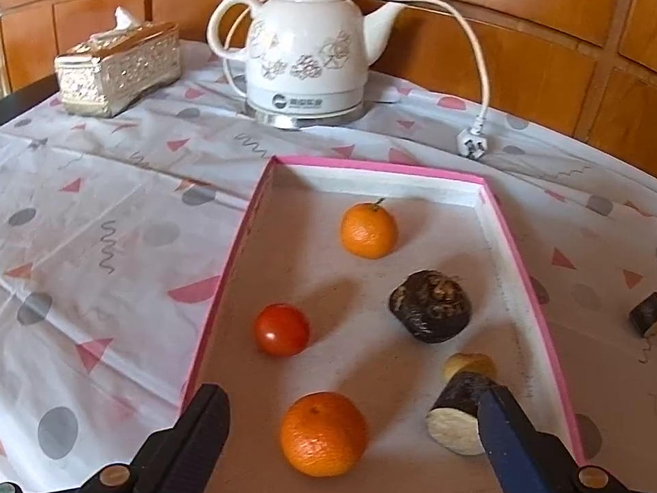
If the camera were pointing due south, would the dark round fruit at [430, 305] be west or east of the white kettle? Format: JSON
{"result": "west"}

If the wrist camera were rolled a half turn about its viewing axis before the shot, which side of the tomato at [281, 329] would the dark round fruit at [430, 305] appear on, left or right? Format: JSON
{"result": "left"}

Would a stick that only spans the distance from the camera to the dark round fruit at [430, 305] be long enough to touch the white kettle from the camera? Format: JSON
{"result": "no"}

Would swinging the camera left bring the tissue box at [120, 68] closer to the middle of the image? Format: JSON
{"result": "yes"}

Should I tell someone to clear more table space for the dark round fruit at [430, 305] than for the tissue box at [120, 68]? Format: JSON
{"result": "no"}

